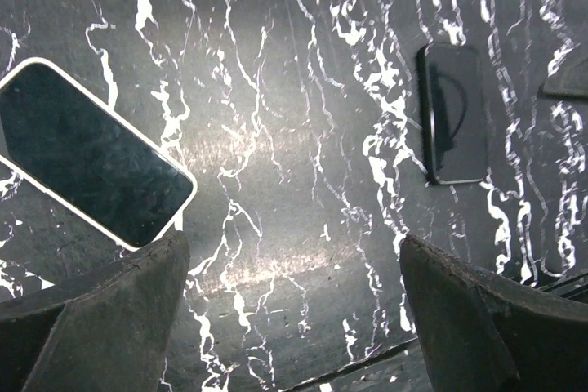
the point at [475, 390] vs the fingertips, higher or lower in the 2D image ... lower
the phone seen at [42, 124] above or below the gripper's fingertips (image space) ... above
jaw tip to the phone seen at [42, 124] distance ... 0.220 meters
